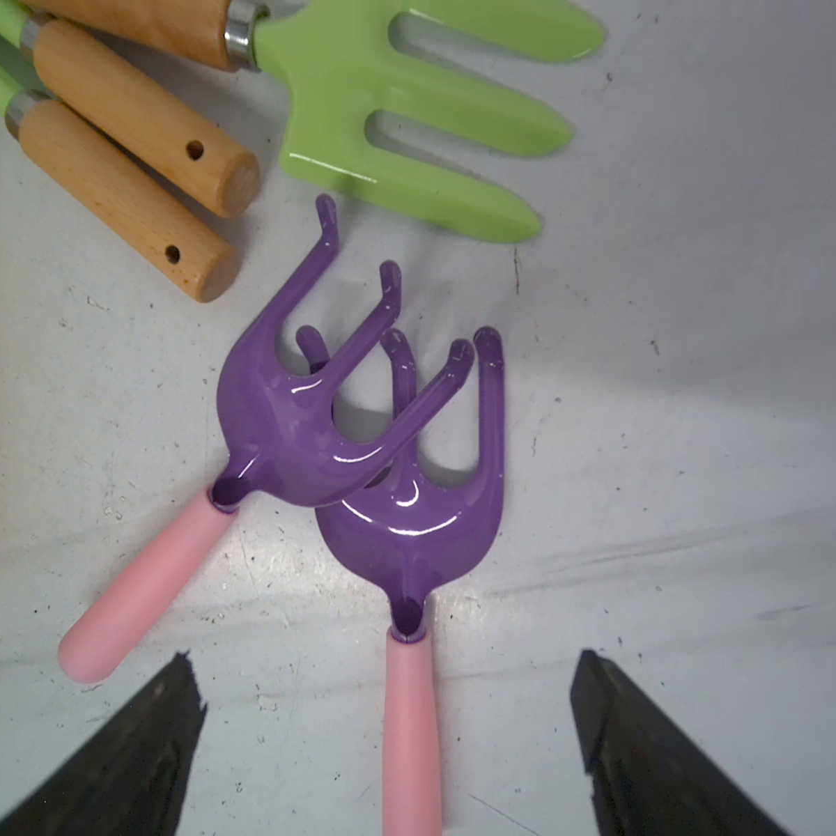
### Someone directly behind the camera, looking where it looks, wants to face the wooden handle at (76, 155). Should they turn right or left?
Left.

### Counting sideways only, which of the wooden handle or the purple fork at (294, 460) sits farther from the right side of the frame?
The wooden handle.

